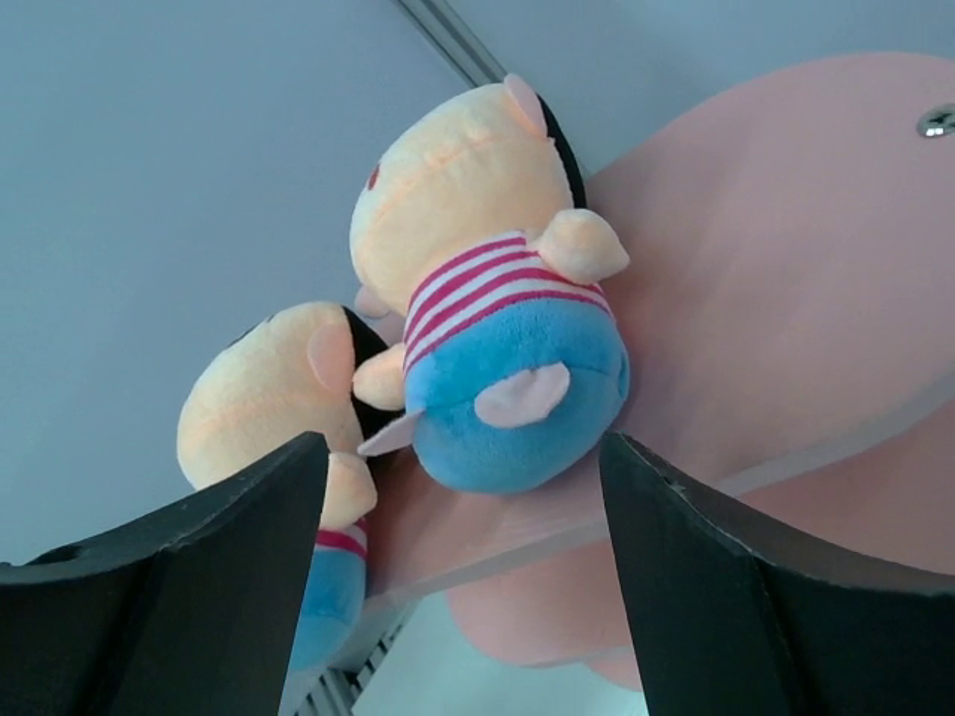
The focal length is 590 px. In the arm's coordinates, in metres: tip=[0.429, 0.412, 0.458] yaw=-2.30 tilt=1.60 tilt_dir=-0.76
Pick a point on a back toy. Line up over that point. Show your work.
Back toy: at (493, 297)
Where the gripper would land: (607, 540)
Offset right in the image ~ 0.005 m (measured in the arm's xy plane; from this camera angle, the point appears left of the landing spot)
Offset up in the image ~ 0.058 m
Image right, in the arm's axes = (cos(yaw), sin(yaw)) = (cos(-2.30), sin(-2.30)) = (-0.666, -0.746)
Image up, in the arm's axes = (-sin(yaw), cos(yaw)) = (0.746, -0.666)
Move = offset right * image right + offset up * image up = 0.005 * (-0.666, -0.746) + 0.058 * (0.746, -0.666) = (0.040, -0.042) m
Goal = tip + move = (0.429, 0.412) + (0.040, -0.042) = (0.469, 0.370) m
Distance to move = sqrt(0.040**2 + (-0.042)**2) = 0.058 m
Lined up already (within 0.02 m)? 0.058 >= 0.02, so no
